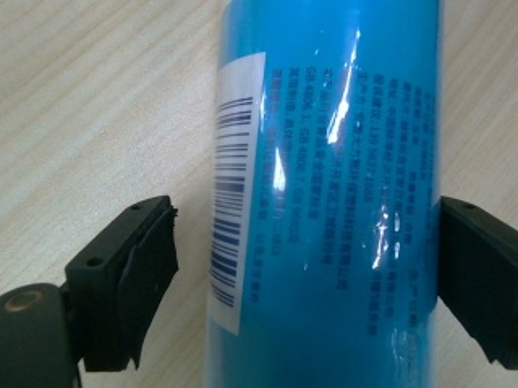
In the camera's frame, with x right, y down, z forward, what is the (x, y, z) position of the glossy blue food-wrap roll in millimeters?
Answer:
(10, 8, 60)
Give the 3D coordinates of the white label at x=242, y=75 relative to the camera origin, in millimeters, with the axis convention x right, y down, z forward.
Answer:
(-4, -22, 65)
